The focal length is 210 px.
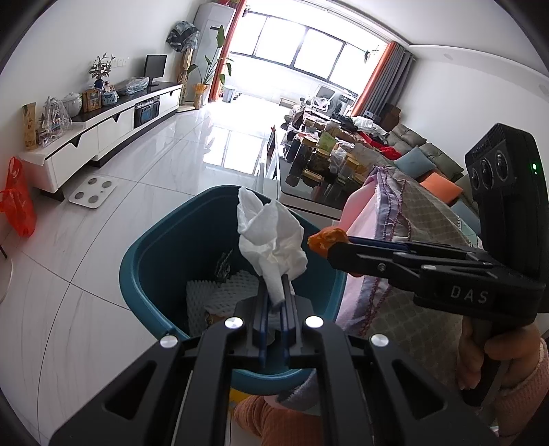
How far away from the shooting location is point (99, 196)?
922 mm

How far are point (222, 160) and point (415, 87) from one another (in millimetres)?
3313

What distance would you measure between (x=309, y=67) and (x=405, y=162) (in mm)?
3309

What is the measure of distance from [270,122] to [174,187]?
85.81 inches

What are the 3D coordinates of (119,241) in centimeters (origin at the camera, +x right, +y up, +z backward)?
(-75.2, -6.4, -80.9)

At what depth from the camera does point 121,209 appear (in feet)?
3.079

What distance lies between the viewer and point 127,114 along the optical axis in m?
1.178

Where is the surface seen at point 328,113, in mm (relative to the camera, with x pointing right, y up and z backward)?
(846, 1858, -2973)

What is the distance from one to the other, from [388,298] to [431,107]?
11.083 ft

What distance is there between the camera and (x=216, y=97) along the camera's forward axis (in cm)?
287.6

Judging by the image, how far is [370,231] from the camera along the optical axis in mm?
234

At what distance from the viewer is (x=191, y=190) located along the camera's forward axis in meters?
1.260

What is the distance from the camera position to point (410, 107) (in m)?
2.454

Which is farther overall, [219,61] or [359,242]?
[219,61]

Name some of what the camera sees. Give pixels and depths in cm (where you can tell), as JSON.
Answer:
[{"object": "teal bin", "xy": [150, 254], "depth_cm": 18.7}, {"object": "dark glass coffee table", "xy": [308, 195]}, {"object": "sofa", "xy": [431, 155], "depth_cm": 179.7}, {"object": "white TV cabinet", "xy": [102, 134]}, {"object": "peel", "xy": [326, 238], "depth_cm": 13.8}, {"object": "crumpled white tissue", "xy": [270, 236], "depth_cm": 12.6}]

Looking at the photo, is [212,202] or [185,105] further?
[185,105]

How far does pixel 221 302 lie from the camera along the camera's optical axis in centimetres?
26.2

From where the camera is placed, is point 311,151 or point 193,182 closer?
point 311,151
